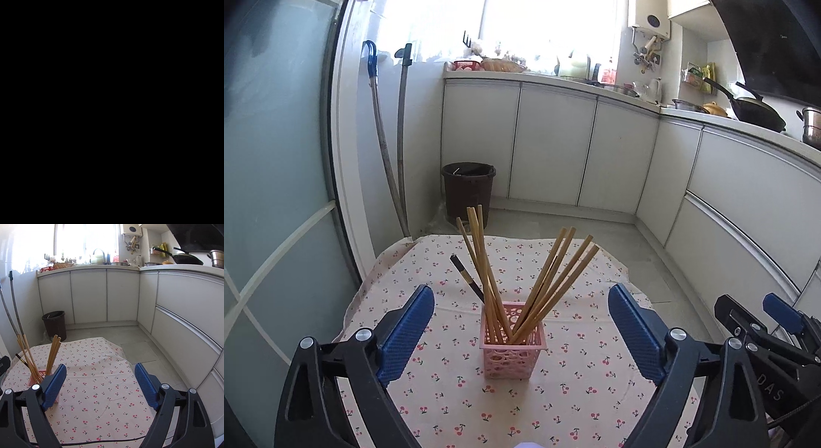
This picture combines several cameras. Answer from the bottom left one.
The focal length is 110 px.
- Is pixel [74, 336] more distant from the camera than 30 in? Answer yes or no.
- yes
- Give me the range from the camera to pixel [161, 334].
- It's about 88.4 cm away.
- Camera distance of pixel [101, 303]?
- Roughly 119.9 cm from the viewpoint.
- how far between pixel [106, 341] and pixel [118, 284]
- About 80.2 cm, straight-line.
